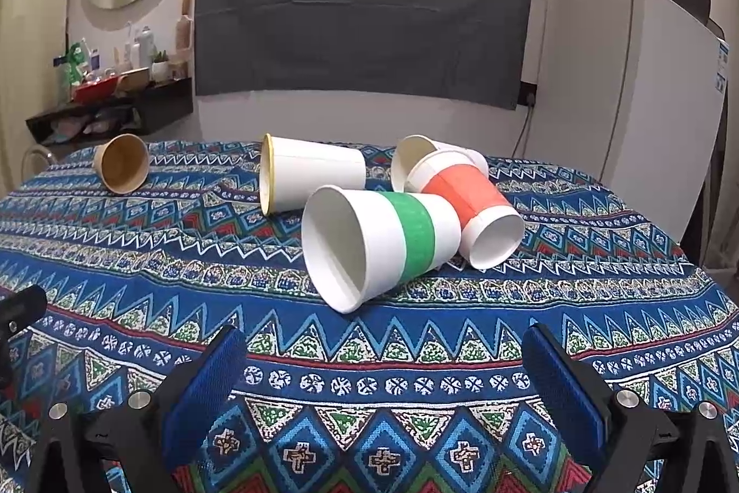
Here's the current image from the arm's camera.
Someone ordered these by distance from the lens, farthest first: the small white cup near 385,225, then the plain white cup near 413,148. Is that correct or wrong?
Wrong.
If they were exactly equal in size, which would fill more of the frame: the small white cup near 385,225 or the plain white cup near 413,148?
The small white cup.
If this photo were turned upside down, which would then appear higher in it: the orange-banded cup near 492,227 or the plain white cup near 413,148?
The orange-banded cup.
